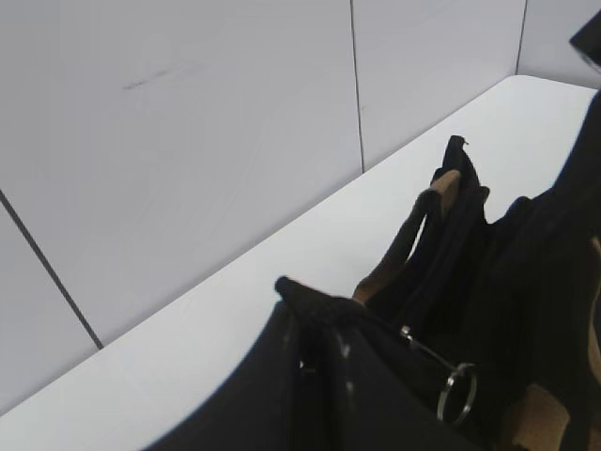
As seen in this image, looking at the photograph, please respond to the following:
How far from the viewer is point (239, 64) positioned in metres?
0.411

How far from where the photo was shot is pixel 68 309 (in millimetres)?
394

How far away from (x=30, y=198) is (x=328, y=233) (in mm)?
281

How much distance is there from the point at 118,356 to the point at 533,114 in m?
0.564

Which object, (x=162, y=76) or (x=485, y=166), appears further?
(x=485, y=166)

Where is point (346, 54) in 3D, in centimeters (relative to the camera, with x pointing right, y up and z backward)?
(4.6, 16.8, -49.0)

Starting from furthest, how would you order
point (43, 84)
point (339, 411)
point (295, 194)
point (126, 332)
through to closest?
point (295, 194) → point (126, 332) → point (43, 84) → point (339, 411)

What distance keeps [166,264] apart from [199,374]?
0.110m

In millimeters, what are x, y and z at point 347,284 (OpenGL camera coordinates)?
(43, -70, -444)

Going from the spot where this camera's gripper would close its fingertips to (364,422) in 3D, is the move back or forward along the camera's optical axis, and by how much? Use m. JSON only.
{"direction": "back", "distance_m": 0.052}

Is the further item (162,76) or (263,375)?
(162,76)

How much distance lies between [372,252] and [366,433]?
16.17 inches

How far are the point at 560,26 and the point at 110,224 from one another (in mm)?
654

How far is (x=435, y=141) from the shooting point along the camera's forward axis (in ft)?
1.974

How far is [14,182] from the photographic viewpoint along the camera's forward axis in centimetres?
33.0

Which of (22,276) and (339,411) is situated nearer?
(339,411)

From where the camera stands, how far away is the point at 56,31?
312 millimetres

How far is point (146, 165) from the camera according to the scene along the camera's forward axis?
390 millimetres

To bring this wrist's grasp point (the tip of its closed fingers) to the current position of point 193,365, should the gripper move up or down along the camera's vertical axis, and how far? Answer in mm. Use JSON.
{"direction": "down", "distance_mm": 100}

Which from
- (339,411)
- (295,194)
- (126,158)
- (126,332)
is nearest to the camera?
(339,411)

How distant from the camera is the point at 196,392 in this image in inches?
14.99

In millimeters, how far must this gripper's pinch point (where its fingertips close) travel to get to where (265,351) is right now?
31

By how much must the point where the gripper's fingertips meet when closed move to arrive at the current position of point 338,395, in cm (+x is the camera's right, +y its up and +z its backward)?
(0.4, 0.2, 4.4)

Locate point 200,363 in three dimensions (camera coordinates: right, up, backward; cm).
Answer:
(-8.9, -13.0, -40.0)

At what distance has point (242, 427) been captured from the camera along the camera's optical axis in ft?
0.217

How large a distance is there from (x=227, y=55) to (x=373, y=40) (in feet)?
0.612

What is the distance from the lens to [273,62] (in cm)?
43.4
